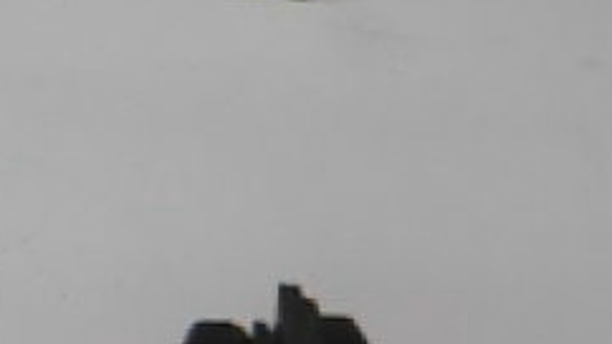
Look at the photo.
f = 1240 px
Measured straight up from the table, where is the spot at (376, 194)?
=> Approximately 0 centimeters.
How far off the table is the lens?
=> Approximately 32 centimeters.
